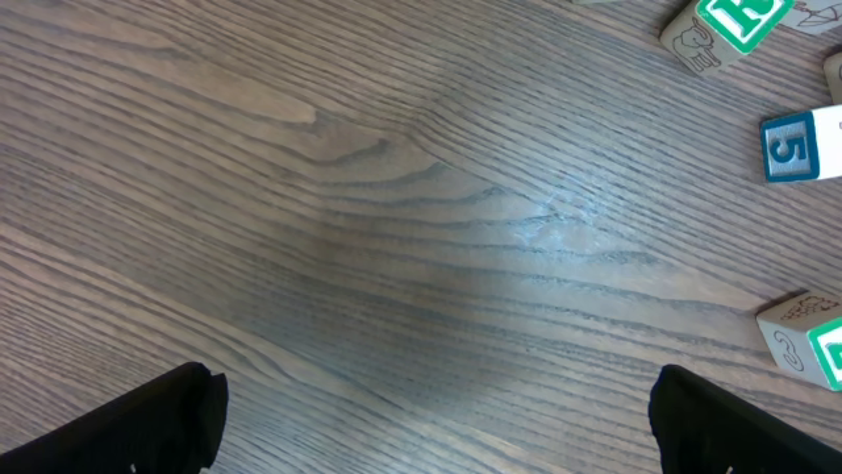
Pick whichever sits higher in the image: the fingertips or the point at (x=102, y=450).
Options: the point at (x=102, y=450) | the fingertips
the fingertips
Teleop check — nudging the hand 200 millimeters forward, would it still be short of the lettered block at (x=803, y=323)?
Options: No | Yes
No
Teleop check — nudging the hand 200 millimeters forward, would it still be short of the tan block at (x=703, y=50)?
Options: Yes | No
No
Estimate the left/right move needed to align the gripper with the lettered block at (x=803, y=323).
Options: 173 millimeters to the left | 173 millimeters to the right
173 millimeters to the right
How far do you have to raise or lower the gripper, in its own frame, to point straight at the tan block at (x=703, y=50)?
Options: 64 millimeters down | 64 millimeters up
64 millimeters up
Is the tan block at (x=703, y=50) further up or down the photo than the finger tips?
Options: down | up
up
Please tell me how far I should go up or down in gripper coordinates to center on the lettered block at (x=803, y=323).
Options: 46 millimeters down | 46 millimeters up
46 millimeters down
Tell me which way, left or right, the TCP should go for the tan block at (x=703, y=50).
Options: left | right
right
